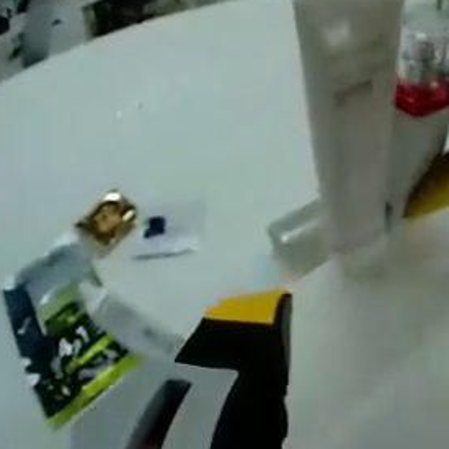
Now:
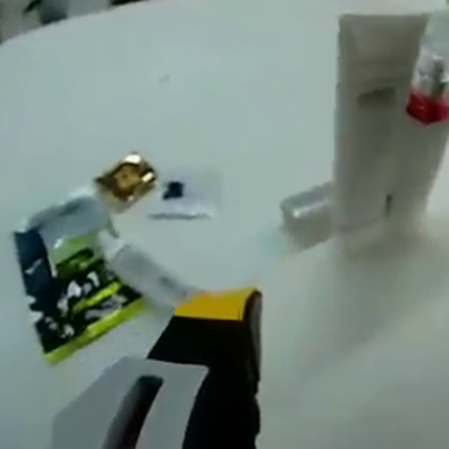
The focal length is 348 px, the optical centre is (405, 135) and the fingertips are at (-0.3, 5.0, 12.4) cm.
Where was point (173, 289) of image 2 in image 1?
[158, 341]
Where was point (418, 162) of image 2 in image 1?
[415, 162]
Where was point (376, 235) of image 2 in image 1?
[378, 253]
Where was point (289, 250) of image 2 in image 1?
[283, 280]
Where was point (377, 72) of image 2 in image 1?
[351, 64]
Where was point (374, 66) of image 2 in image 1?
[346, 57]
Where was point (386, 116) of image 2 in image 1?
[368, 114]
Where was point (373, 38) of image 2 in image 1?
[339, 23]
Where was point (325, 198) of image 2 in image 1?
[316, 218]
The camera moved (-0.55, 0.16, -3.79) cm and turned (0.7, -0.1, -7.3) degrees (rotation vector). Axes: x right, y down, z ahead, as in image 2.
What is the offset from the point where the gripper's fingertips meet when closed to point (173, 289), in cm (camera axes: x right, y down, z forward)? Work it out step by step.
In image 1: (158, 341)
Lens distortion: too large to triangulate
Depth: about 17.3 cm
Right of the camera: about -15.1 cm
Down from the camera: about 10.0 cm
From the fingertips = (right, down, depth) - fingertips = (-15.1, 10.0, 17.3) - (-0.3, 5.0, 12.4) = (-14.8, 5.0, 4.9) cm
Is that point where the fingertips would close? no
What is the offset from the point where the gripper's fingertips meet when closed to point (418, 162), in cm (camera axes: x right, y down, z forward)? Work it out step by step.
In image 1: (415, 162)
Lens distortion: small
Corrected for the turn = (415, 162) rotated by (-0.7, 0.1, 7.3) degrees = (412, 167)
Parallax in x = 412 - 418 = -6 px, too small to triangulate
Depth: about 25.7 cm
Right of the camera = (x - centre x) * depth / focal length = (418 - 405) * 25.7 / 348 = 1.0 cm
Down from the camera = (y - centre y) * depth / focal length = (162 - 135) * 25.7 / 348 = 2.0 cm
From the fingertips = (right, down, depth) - fingertips = (1.0, 2.0, 25.7) - (-0.3, 5.0, 12.4) = (1.3, -3.0, 13.3) cm
Is that point where the fingertips would close? no
